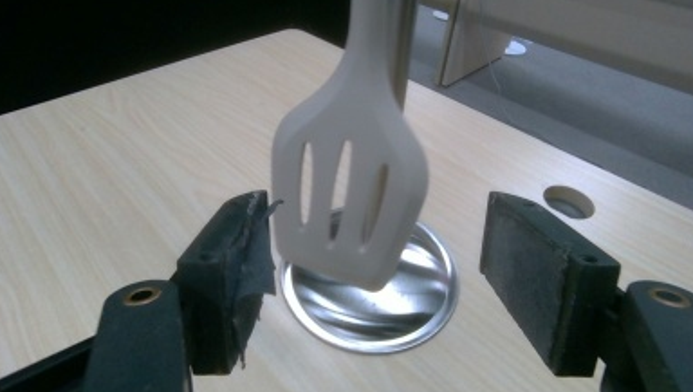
**Distance of the pale slotted plastic spatula located at <351, 192> from the lens? (in inches)**
~7.3 inches

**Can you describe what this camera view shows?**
A pale slotted spatula hangs head-down between two dark gripper fingers, in front of a shiny round metal dish. The dish rests on a light wood-grain table with a round hole in it. Grey flooring is visible beyond the table.

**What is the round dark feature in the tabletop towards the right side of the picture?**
It is a round hole cut through the tabletop.

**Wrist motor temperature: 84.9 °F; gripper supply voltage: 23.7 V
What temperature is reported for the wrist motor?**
The wrist motor temperature is reported as 84.9 °F.

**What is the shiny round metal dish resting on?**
It is resting on the light wood-grain tabletop.

**Could you tell me how far apart the point at <598, 93> and the pale slotted plastic spatula located at <351, 192> really are? (in inches)**
~101.2 inches

